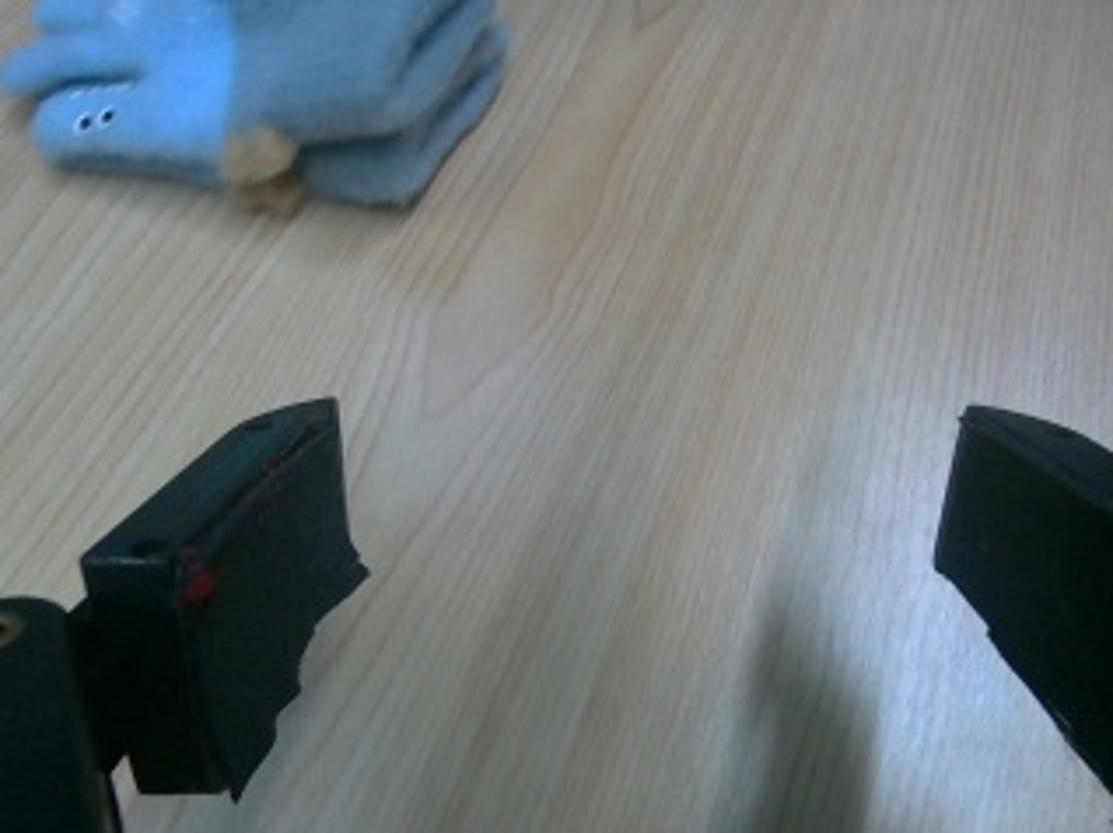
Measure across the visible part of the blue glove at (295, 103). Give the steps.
Real size ≈ 11.1 cm
Edge pixels: (40, 103), (488, 103)
Size in the image = 488 − 40 = 448 px
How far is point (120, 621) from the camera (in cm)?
6.3
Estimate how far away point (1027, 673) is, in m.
0.082
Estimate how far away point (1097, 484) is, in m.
0.073
